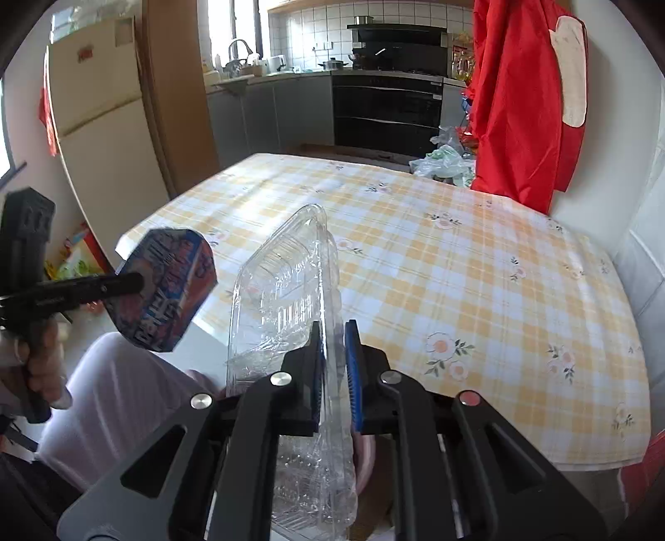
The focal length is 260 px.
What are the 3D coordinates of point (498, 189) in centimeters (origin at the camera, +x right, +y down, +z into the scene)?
(43.1, -20.1, 54.3)

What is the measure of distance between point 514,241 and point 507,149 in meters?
0.24

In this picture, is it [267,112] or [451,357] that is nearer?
[451,357]

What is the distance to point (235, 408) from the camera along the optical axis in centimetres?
6.9

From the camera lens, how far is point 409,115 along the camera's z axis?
167.7cm

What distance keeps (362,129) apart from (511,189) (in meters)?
1.72

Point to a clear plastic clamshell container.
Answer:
(287, 300)

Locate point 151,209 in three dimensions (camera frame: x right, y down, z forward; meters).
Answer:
(-0.955, -0.301, 1.078)

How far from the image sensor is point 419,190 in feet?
1.89

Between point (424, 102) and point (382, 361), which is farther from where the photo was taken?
point (424, 102)

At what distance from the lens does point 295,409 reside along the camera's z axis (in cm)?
6.8

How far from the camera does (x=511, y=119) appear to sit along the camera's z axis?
40.7 centimetres

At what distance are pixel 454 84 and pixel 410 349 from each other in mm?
1903

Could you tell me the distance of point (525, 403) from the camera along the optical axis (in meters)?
0.21

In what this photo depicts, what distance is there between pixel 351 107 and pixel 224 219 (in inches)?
72.29

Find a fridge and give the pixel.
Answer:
(104, 125)

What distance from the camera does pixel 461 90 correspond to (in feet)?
4.34

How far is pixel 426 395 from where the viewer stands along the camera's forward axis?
0.07 m

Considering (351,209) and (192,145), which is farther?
(192,145)
